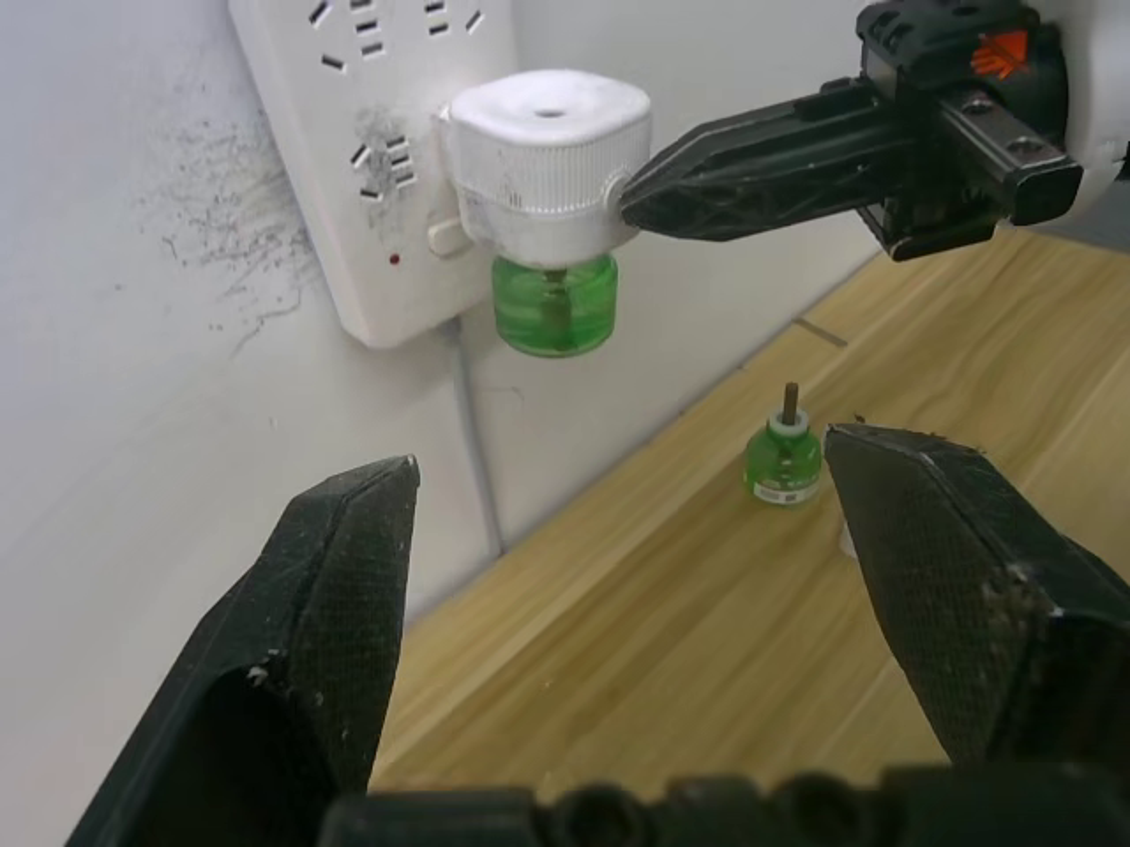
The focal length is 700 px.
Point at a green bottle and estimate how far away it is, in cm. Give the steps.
Position in the image: (551, 313)
Opposite edges: (495, 308), (615, 306)
Size in the image = sqrt((615 - 495)^2 + (308 - 306)^2) = 120 px
True size ≈ 4.0 cm
Depth = focal length * true size / size in the image = 700 * 4.0 / 120 = 23.3 cm
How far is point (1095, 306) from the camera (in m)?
0.510
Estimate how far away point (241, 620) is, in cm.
6.4
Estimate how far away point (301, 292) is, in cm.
24.2
